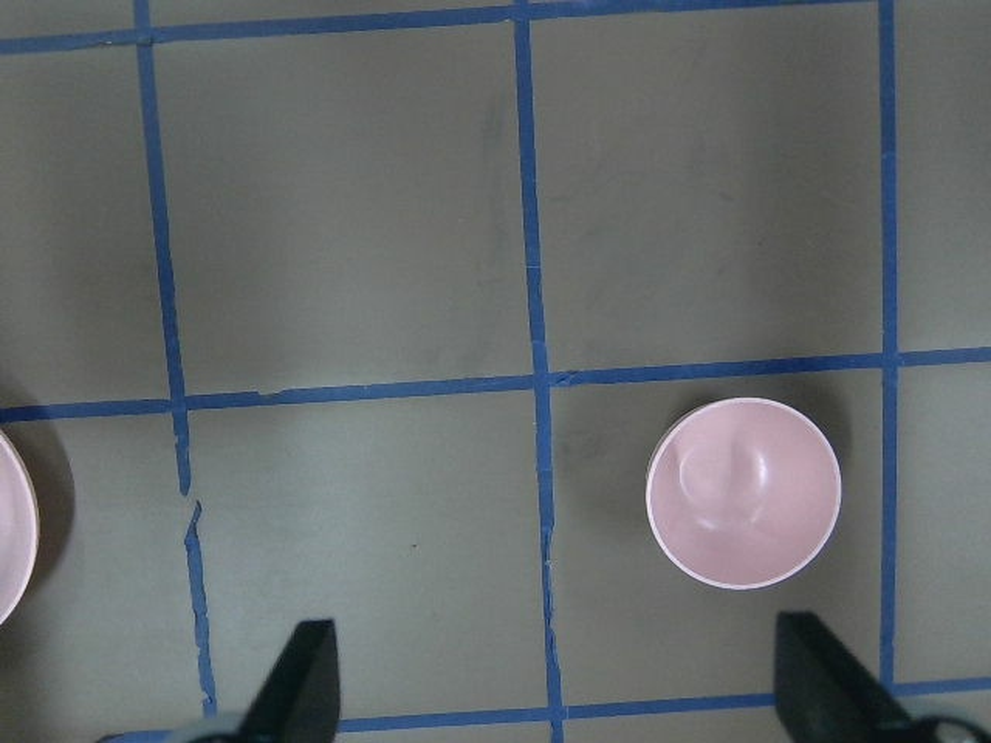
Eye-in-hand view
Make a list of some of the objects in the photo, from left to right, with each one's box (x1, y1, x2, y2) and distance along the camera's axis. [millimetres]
pink bowl: [0, 432, 39, 624]; 476 mm
pink bowl: [646, 398, 841, 590]; 486 mm

